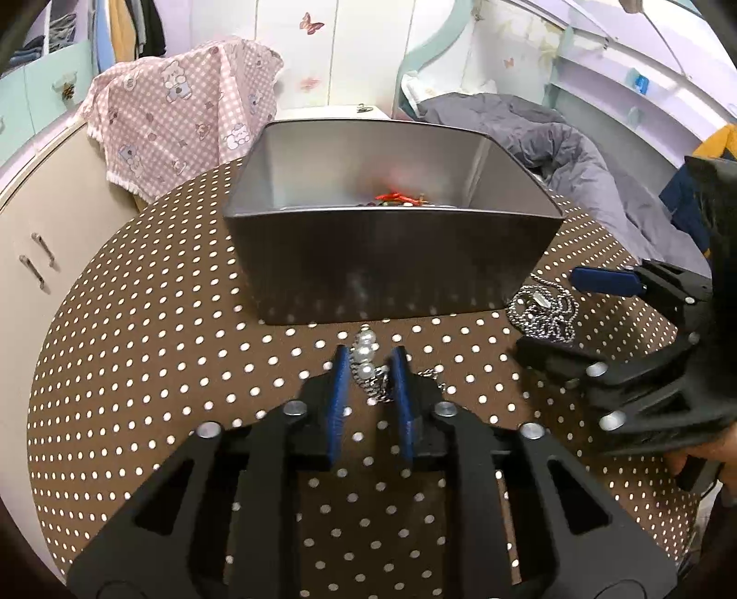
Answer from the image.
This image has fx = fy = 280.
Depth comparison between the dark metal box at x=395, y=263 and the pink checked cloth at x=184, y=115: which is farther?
the pink checked cloth
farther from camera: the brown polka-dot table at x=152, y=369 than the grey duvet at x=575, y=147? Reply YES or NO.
NO
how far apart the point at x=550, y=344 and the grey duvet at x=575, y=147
98.6 cm
